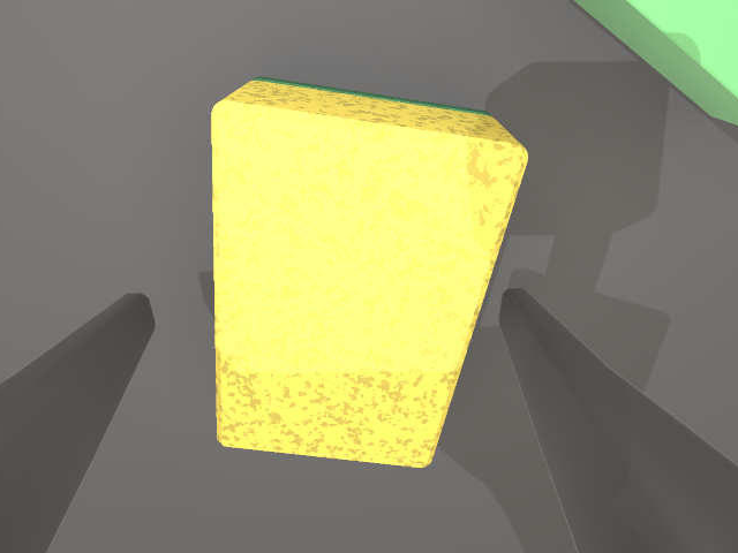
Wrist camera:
What's the depth to the sponge at (349, 265)?
About 115 mm from the camera.

Please report the distance between the lens and the surface at (698, 324).
169 mm or so.

Given the surface at (611, 389) and the surface at (155, 181), return the one farther from the camera.
The surface at (155, 181) is further away.

how far away is the surface at (519, 228) from the camera in this shot
It's roughly 151 mm from the lens.

Looking at this photo, what's the depth of the surface at (32, 340)?
I'd say 175 mm.

distance camera the surface at (200, 262)
Approximately 158 mm.

